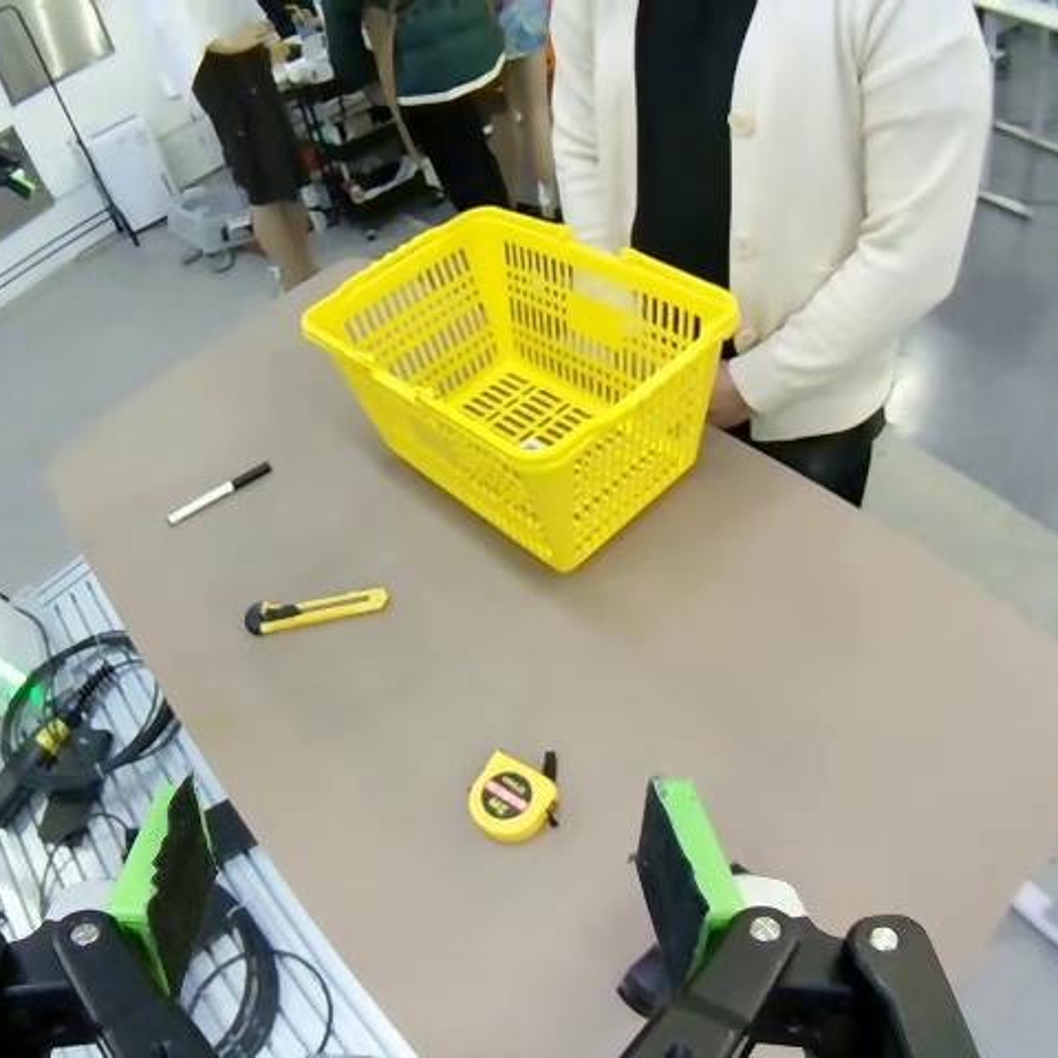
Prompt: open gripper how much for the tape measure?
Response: 2.7 inches.

